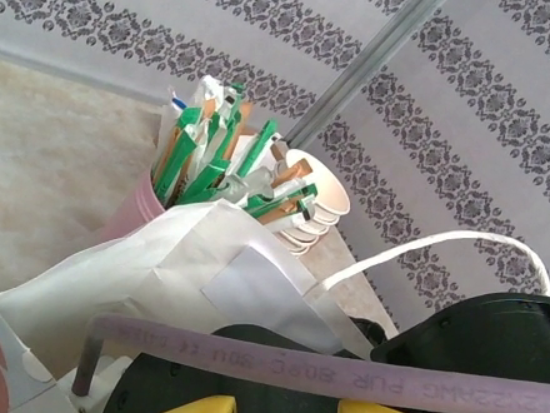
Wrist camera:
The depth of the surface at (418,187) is 896 millimeters.
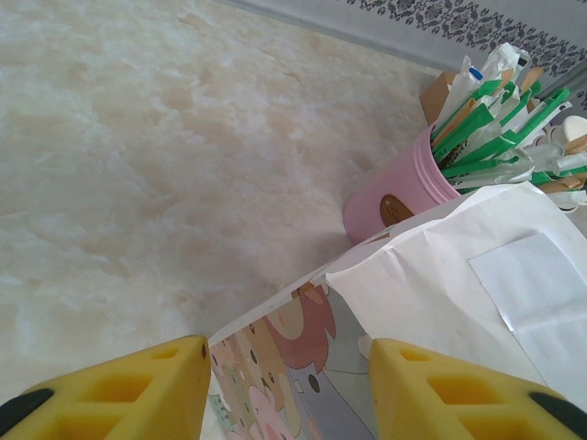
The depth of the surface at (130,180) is 370 millimeters.
